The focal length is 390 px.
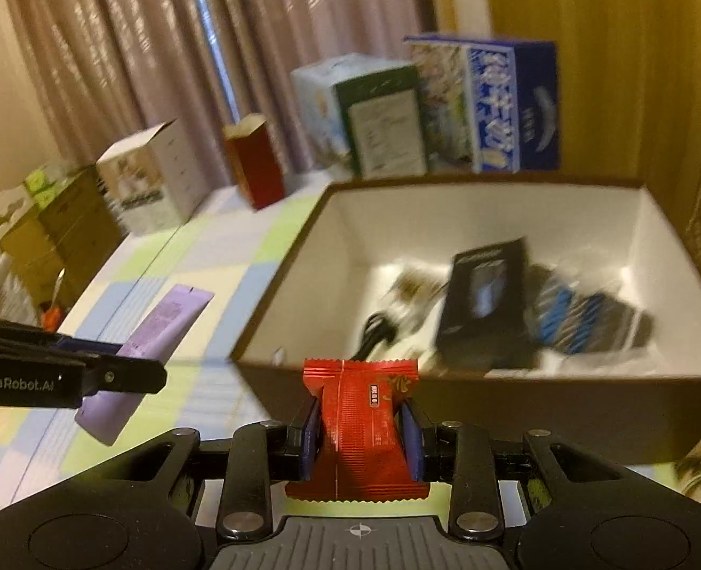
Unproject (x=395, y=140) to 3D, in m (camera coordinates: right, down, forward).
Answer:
(0.063, -0.208, 0.544)

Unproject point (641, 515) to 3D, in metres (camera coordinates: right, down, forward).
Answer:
(0.050, 0.039, 0.046)

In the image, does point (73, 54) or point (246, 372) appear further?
point (73, 54)

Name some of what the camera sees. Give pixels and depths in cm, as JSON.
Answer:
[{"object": "red snack packet", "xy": [360, 422], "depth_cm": 12.6}, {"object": "blue-striped packet", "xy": [568, 315], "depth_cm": 33.7}]

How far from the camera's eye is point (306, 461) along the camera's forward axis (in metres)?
0.10

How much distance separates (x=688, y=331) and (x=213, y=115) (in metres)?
1.66

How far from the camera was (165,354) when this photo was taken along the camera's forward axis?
20.8 cm

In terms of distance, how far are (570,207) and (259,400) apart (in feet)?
1.15

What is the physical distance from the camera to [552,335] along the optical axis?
0.33 meters

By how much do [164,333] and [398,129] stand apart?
1.463ft

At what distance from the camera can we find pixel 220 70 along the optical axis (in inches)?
52.84

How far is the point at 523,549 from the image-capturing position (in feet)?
0.15

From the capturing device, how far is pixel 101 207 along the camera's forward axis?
134.8cm

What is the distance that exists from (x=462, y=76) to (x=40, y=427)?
2.589ft

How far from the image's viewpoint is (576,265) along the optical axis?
0.41 meters

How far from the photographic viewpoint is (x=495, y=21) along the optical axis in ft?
1.72

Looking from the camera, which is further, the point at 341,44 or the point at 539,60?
the point at 341,44

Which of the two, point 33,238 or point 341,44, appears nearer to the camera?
point 33,238
